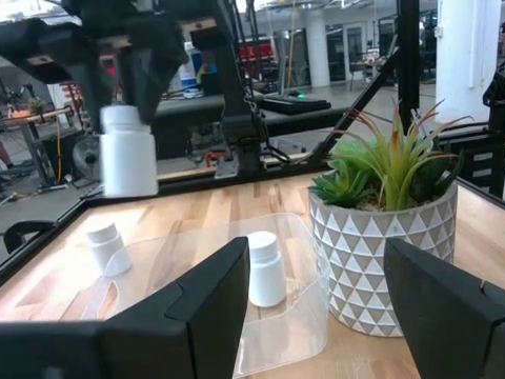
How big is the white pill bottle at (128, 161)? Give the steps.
Actual size ≈ 7.1 cm
Endpoints: (125, 106), (130, 196)
Size in pixels = sqrt((130 - 125)^2 + (196 - 106)^2) = 90 px
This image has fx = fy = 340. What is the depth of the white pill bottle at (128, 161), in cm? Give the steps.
Distance from the camera = focal length * actual size / size in pixels = 340 * 7.1 / 90 = 26.8 cm
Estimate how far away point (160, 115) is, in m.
1.168
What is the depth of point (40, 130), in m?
3.737
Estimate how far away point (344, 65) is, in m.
3.942
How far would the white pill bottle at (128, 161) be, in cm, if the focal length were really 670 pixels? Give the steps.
Distance from the camera = focal length * actual size / size in pixels = 670 * 7.1 / 90 = 52.9 cm
